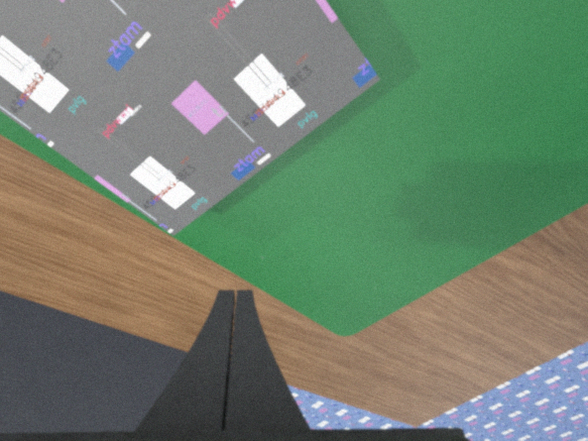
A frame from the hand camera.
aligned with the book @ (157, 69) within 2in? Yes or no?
No.

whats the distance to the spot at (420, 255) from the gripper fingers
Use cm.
16.0cm away.

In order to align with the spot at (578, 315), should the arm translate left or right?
That's right.

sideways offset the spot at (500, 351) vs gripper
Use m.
About 0.208m to the right.

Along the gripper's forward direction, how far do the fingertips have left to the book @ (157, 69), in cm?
6.3cm in the pointing direction.

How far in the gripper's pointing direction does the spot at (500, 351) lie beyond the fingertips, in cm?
Approximately 9.6cm.

